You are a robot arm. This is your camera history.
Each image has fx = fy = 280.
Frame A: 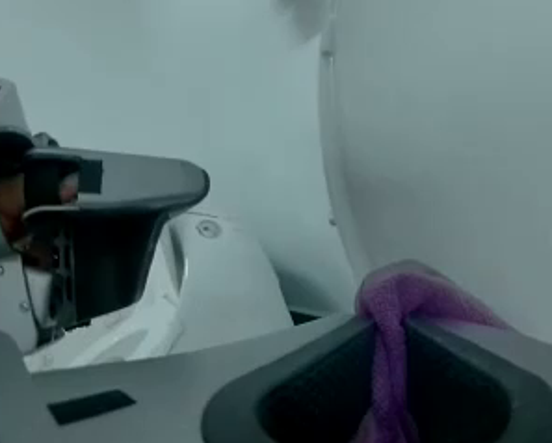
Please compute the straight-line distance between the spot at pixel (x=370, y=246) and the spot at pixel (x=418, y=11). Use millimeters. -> 170 mm
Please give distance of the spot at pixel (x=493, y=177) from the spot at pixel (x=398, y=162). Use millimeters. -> 64 mm
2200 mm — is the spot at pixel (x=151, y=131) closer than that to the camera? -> yes
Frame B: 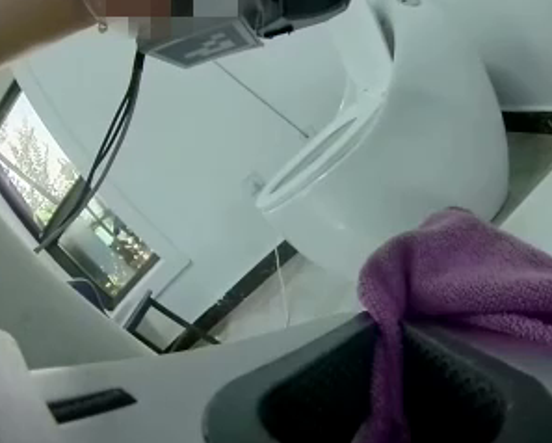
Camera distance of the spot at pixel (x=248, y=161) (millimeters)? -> 1345 mm
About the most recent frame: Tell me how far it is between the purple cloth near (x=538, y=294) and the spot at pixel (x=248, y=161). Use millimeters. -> 1332 mm
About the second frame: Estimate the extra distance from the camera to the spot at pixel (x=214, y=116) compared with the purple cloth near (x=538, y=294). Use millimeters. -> 1209 mm
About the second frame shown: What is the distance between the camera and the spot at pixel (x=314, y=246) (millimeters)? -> 674 mm
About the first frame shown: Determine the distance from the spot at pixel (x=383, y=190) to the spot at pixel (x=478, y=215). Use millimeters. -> 69 mm
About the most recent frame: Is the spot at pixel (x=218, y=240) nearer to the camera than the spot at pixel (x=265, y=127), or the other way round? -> the spot at pixel (x=265, y=127)
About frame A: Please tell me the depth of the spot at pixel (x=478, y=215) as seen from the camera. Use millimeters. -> 130 mm
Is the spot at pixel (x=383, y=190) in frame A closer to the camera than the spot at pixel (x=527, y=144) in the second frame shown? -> yes
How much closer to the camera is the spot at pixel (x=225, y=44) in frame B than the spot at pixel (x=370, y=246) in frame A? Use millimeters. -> 55 mm
